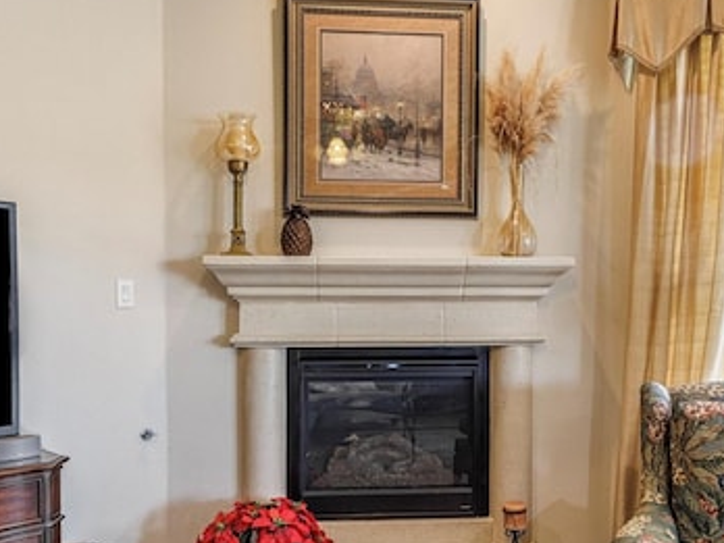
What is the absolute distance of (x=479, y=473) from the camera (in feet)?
9.15

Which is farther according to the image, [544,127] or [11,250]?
[544,127]

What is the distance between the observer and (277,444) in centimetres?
273

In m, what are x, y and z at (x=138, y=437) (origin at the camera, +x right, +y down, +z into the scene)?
(-0.95, 0.72, 2.68)

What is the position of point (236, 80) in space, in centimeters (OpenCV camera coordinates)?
(-55, -84, 287)

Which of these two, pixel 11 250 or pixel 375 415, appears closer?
pixel 11 250

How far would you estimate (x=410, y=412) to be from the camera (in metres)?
2.83

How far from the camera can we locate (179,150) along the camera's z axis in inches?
112

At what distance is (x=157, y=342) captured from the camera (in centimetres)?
276

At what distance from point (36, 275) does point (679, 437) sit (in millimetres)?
2384

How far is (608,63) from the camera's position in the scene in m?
2.89

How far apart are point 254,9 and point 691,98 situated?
6.23ft

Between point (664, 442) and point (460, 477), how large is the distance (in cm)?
105

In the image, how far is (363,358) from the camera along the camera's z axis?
2.78m

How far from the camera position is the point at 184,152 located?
2.83 metres

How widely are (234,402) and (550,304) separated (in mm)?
1503

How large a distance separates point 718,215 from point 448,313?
1.15 meters

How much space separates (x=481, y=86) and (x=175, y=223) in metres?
1.50

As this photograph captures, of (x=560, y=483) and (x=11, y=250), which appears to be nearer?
(x=11, y=250)

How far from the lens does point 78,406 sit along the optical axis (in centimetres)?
253

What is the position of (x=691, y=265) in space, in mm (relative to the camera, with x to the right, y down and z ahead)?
(1337, -22, 2494)
